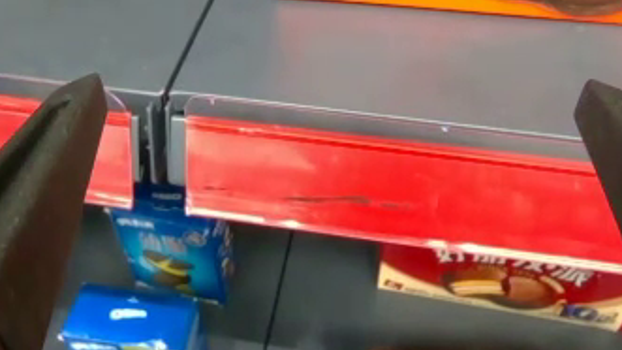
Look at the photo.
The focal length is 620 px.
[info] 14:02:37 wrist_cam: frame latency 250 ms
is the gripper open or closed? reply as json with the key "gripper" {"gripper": "open"}
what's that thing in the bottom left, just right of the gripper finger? a blue oreo box
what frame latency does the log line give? 250 ms
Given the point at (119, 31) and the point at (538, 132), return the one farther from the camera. Out of the point at (119, 31) and the point at (538, 132), the one further from the camera is the point at (119, 31).
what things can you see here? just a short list grey shelves, red shelf strips, blue snack boxes, a red snack box, gripper fingers
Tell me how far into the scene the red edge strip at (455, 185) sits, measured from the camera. The red edge strip at (455, 185) is at a depth of 0.237 metres.
